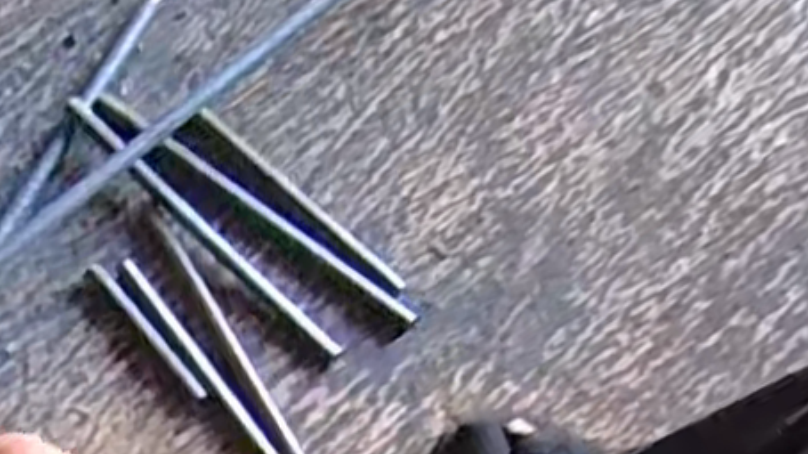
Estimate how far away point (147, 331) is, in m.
0.729
